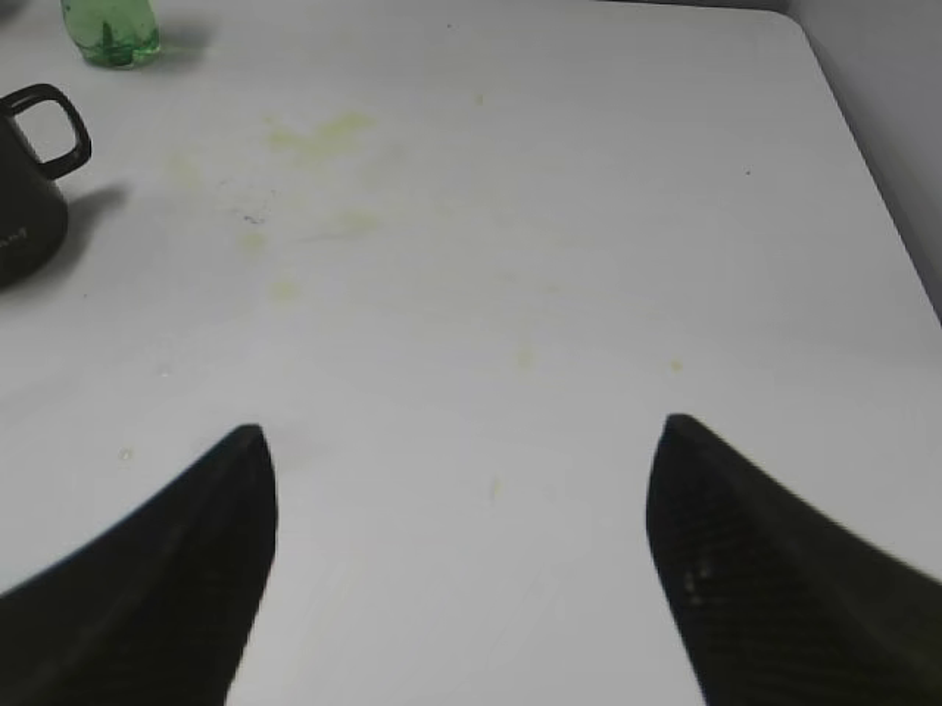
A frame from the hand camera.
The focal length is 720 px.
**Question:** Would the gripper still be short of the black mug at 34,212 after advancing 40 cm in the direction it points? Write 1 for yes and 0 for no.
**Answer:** 0

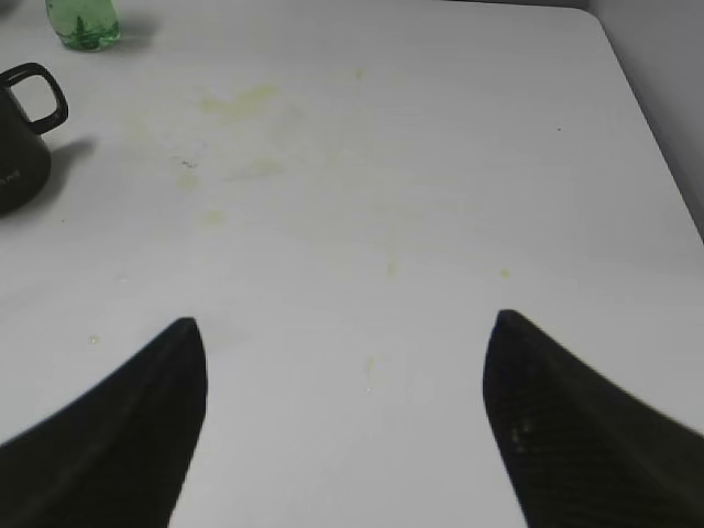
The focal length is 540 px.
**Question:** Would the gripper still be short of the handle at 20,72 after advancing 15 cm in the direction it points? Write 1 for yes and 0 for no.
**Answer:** 1

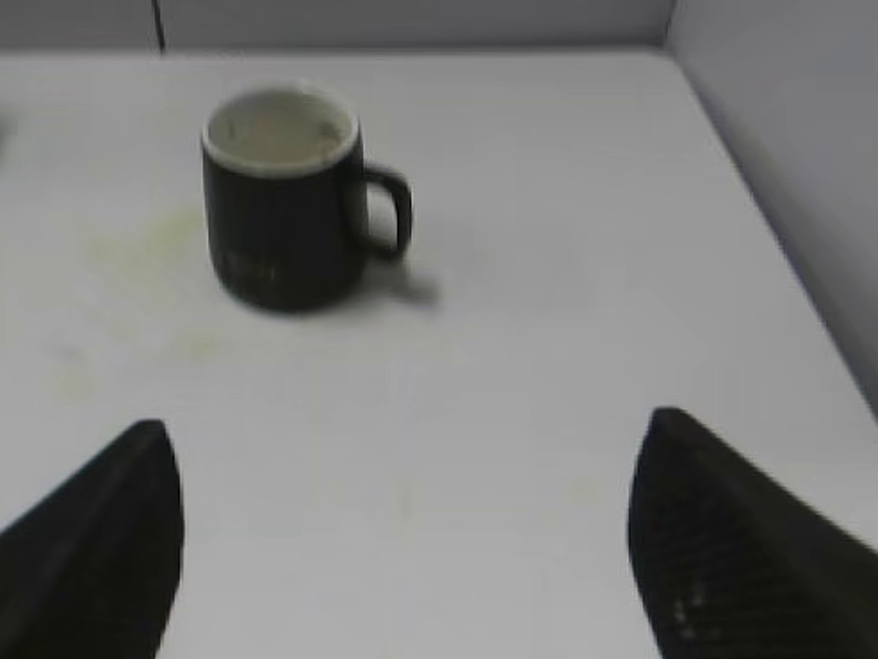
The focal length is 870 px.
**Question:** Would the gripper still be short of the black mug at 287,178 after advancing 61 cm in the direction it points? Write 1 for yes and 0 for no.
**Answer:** 0

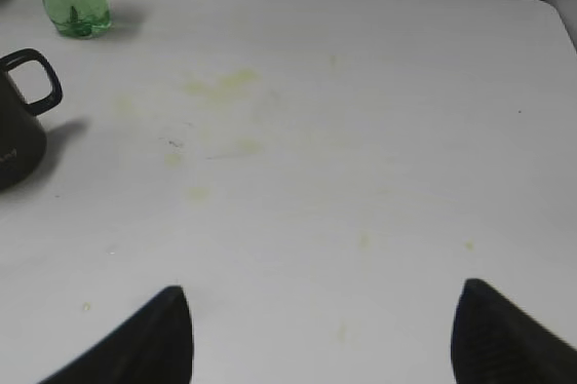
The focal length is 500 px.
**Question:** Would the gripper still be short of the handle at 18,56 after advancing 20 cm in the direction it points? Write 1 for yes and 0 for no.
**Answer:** 1

